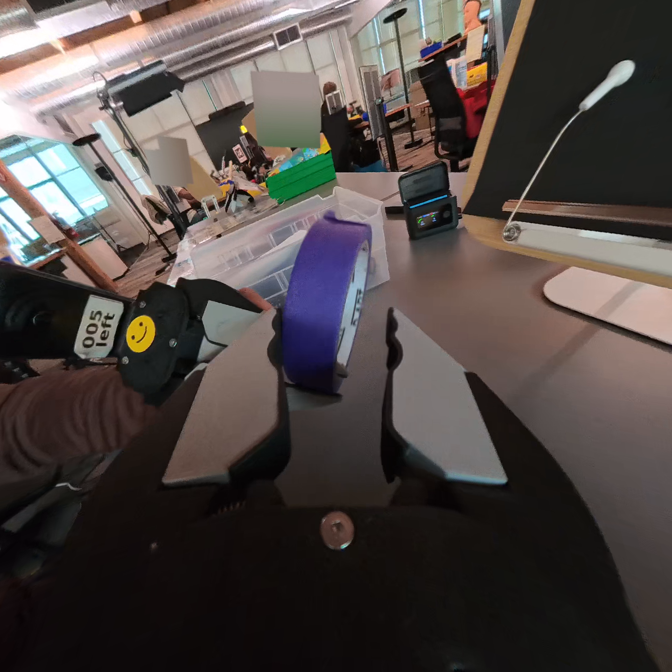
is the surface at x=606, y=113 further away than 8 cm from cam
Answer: Yes
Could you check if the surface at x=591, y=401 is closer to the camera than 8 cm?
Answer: No
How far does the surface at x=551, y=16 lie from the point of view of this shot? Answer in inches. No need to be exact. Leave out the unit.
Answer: 7
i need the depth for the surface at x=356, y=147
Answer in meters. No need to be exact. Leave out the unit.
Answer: 3.93
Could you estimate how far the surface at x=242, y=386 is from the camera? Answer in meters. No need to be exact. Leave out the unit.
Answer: 0.09
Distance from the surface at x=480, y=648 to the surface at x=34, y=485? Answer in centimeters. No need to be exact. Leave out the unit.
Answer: 52
